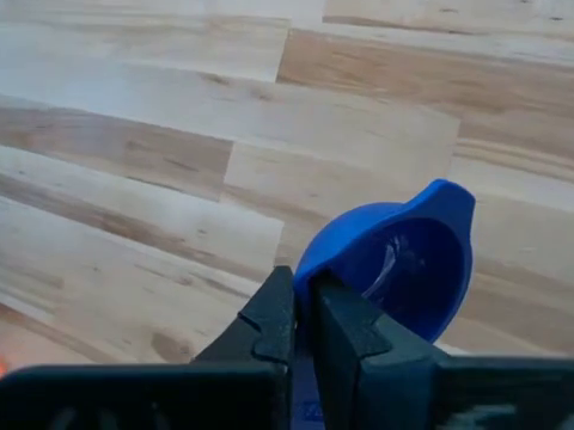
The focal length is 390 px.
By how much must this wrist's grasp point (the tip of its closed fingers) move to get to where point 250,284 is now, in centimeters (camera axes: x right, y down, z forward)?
(-2.8, 2.7, 14.7)

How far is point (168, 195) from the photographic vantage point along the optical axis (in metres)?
0.278

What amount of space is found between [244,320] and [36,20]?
38.2cm

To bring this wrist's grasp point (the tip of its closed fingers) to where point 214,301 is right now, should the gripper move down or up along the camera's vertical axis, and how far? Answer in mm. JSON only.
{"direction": "down", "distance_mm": 40}

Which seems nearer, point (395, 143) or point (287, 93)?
point (395, 143)

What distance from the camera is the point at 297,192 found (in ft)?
0.828

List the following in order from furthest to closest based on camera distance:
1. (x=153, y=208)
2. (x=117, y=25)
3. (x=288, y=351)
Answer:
(x=117, y=25) > (x=153, y=208) > (x=288, y=351)

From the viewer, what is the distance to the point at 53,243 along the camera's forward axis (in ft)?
0.999

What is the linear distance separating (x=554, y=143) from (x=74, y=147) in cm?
32.9

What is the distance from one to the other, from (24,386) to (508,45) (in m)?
0.266

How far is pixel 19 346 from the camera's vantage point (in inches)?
12.10

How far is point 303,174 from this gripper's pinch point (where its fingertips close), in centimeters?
15.0

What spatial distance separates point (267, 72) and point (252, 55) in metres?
0.017

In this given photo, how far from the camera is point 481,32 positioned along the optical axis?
0.753 feet

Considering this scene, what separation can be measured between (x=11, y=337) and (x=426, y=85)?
37.0 cm

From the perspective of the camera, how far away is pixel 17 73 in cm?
32.8

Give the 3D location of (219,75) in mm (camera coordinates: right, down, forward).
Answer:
(-48, -99, 273)

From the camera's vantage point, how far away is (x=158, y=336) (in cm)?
27.3

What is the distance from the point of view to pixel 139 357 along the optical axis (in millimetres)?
276

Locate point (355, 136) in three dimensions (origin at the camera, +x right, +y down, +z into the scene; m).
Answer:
(0.042, -0.049, 0.245)

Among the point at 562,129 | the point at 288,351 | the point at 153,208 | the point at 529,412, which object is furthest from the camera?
the point at 153,208

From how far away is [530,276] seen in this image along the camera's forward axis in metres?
0.215

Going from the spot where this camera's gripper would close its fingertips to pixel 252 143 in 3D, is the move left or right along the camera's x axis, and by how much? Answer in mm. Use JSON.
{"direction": "left", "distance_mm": 27}

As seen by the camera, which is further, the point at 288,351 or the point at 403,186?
the point at 403,186

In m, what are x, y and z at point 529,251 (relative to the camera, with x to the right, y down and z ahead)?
(0.130, 0.020, 0.216)

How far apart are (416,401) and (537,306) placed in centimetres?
20.9

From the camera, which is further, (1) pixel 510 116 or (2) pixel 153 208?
(2) pixel 153 208
